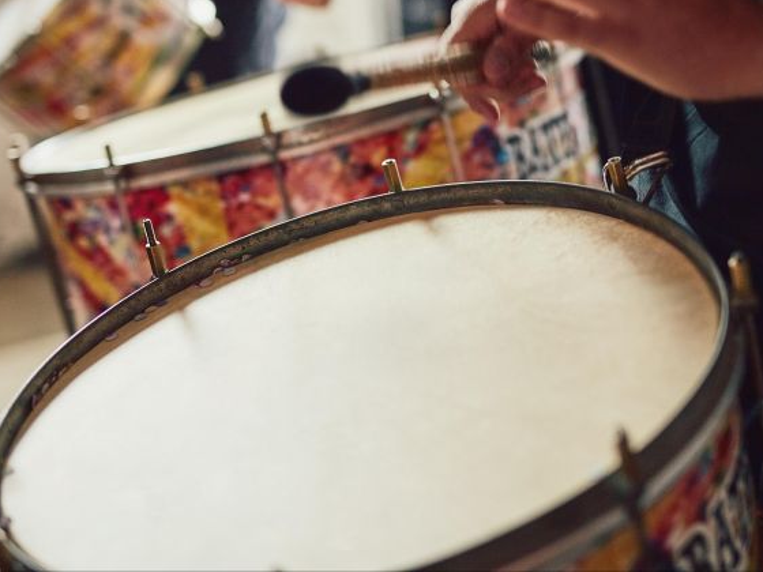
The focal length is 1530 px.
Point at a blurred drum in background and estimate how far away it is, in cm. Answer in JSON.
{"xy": [271, 168], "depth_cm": 117.9}
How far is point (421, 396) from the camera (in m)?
0.83
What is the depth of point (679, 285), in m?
0.84
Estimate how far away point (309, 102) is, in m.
1.15
